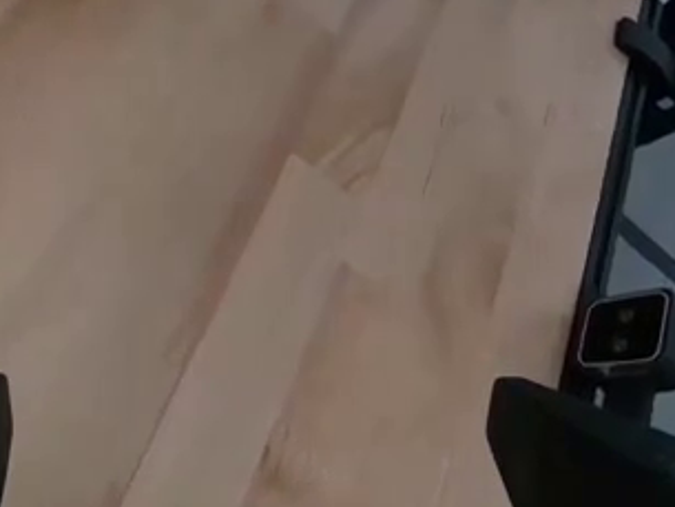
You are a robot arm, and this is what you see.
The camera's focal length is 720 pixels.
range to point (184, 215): 305 mm
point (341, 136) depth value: 373 mm
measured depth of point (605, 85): 528 mm
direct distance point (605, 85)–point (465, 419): 276 mm
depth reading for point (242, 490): 285 mm
